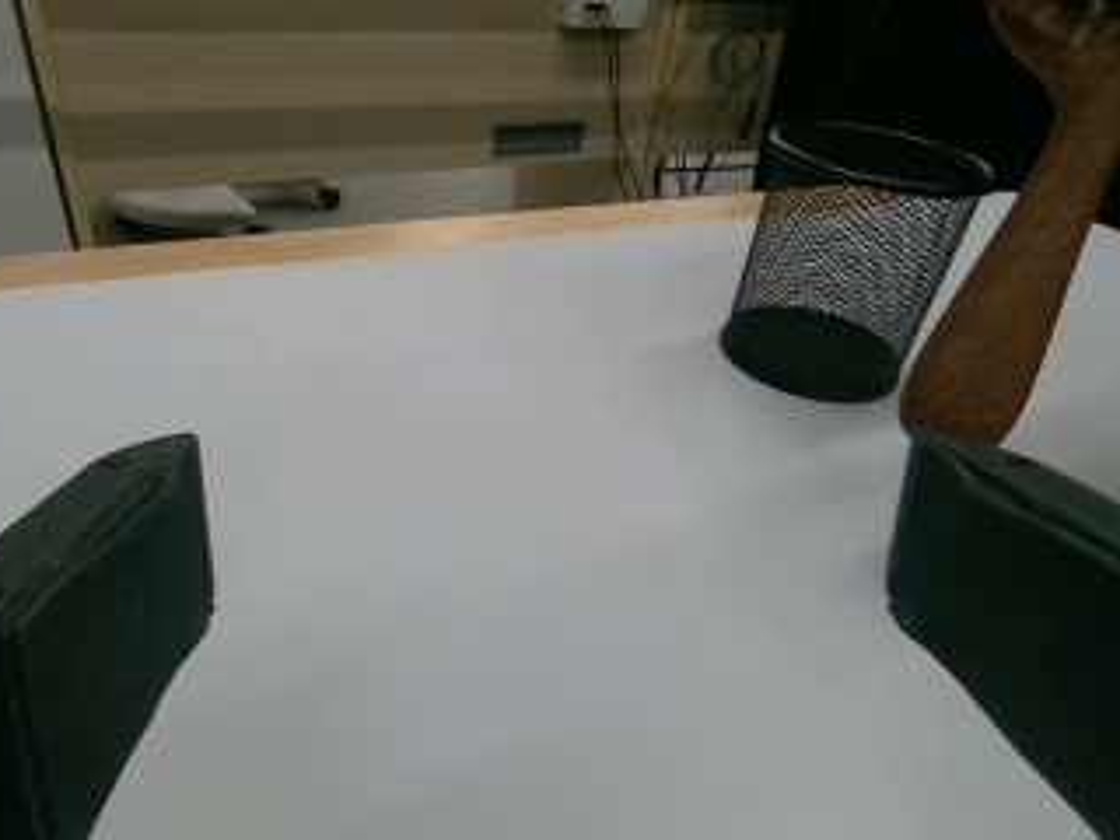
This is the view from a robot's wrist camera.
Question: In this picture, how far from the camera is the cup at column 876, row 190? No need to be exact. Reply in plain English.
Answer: Relative to the camera, the cup at column 876, row 190 sits at a depth of 28 centimetres.

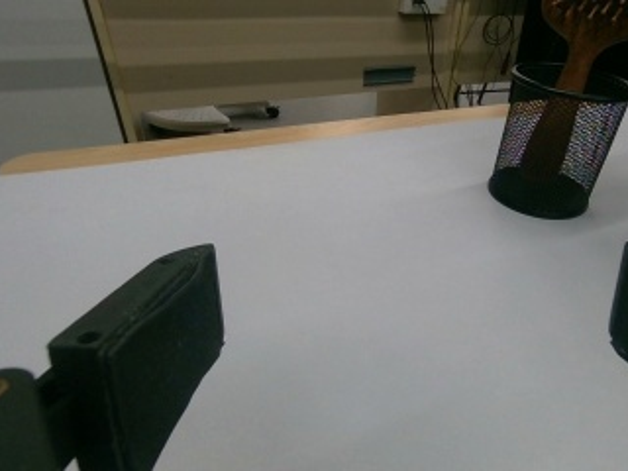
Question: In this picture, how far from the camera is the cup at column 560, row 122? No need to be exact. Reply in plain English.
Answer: Relative to the camera, the cup at column 560, row 122 sits at a depth of 29 centimetres.

